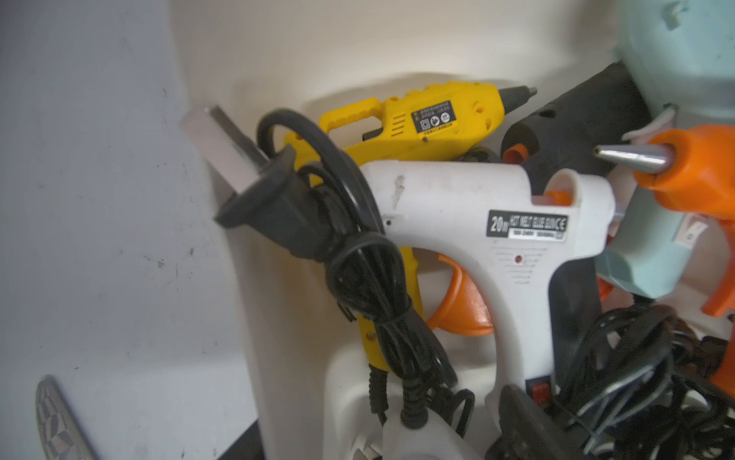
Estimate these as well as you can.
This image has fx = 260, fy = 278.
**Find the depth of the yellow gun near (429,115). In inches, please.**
4.3

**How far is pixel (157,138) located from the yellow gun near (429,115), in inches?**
5.5

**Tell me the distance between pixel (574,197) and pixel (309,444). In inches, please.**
5.1

